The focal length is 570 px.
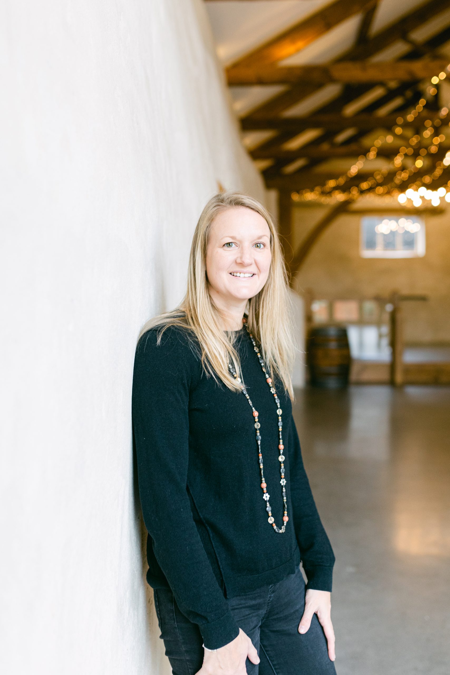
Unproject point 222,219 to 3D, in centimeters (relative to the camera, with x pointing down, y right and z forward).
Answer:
(-26, -1, 124)

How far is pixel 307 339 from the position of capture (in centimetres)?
870

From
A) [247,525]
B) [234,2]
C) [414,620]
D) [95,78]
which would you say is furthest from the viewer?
[234,2]

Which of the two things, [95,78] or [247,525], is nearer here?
[95,78]

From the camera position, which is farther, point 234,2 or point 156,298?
point 234,2

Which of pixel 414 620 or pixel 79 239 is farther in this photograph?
pixel 414 620

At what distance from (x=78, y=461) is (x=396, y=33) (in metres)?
7.22

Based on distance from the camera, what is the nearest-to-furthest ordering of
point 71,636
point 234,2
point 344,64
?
point 71,636 < point 234,2 < point 344,64

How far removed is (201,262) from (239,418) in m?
0.35

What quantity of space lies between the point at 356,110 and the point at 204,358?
9428 mm

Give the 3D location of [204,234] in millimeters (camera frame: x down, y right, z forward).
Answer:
(-229, -45, 1270)

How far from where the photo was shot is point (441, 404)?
693 cm

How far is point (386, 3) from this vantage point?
5941 millimetres

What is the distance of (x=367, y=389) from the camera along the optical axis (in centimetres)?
810

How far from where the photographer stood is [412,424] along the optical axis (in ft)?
18.7

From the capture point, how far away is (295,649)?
121cm

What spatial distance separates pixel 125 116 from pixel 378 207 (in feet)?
44.2

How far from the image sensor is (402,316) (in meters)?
8.85

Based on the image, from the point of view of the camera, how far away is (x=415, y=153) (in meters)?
8.55

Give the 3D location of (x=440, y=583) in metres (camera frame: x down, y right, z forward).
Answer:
(1.10, 0.96, 2.55)

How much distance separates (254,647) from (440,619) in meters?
1.50

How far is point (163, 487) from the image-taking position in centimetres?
100

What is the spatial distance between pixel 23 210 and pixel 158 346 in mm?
494
